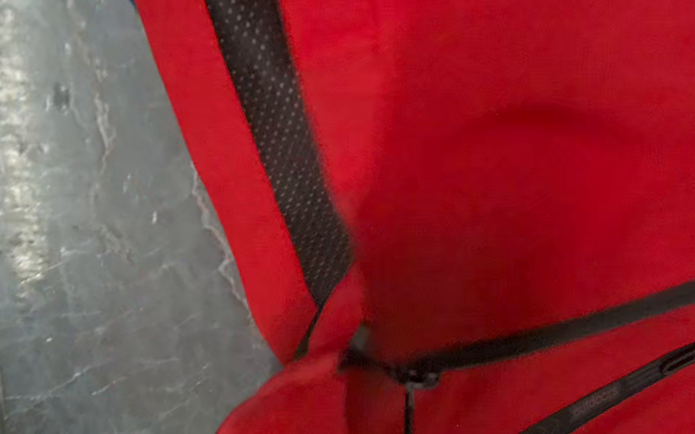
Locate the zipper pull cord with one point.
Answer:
(408, 423)

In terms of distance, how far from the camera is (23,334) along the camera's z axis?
7.12 inches

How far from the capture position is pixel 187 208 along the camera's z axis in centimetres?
18.2

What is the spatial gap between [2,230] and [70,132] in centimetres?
3.8

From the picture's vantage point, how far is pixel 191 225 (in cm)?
18.3

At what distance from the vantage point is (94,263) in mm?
180

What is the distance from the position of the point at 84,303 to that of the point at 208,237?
4.7cm

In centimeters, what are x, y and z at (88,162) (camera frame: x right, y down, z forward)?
(-8.5, -1.7, 17.2)

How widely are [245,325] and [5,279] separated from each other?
8.0 cm

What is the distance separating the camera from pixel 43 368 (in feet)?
0.61

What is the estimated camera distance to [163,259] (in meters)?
0.18

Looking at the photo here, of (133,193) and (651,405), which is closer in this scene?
(133,193)

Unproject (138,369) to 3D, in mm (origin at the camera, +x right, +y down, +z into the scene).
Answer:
(-79, 55, 192)

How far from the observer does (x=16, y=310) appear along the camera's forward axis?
179mm

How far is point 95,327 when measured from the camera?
0.608 ft

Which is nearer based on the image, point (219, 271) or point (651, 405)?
point (219, 271)

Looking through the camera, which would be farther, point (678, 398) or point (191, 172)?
point (678, 398)

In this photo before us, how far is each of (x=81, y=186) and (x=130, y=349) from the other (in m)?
0.06
